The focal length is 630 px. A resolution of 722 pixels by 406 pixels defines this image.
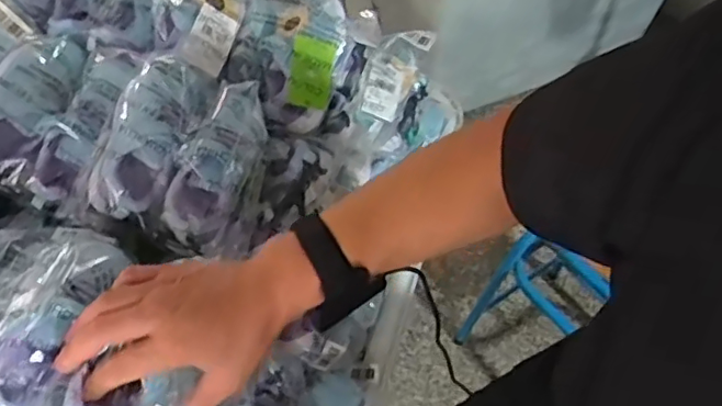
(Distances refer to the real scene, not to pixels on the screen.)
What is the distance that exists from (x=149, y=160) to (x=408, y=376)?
109.4 cm

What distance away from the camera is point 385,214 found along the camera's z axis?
0.482 m

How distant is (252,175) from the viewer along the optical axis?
59.5 cm

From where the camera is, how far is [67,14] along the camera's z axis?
0.714 m

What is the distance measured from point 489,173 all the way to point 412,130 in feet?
1.589

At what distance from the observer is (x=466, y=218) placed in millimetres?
492

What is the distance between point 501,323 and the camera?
1661 mm

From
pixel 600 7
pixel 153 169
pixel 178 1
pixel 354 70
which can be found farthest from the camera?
pixel 600 7

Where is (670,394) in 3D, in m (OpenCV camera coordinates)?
(0.167, 0.103, 0.354)

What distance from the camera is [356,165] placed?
0.814 metres

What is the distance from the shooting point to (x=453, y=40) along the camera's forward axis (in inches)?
69.65

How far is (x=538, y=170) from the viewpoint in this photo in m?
0.414

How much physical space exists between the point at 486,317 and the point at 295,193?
3.538 feet

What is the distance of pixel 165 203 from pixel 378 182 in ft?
0.759

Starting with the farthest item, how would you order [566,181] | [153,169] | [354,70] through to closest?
[354,70] → [153,169] → [566,181]

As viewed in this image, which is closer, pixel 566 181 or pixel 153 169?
pixel 566 181

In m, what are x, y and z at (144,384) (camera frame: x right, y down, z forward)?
(-0.162, 0.136, 0.465)

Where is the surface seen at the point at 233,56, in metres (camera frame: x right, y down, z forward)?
(-0.149, -0.171, 0.726)

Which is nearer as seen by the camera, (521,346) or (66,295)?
(66,295)

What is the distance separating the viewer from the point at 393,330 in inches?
63.43

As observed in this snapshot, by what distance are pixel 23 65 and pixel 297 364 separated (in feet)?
1.512

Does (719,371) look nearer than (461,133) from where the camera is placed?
Yes

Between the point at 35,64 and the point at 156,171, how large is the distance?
190 mm
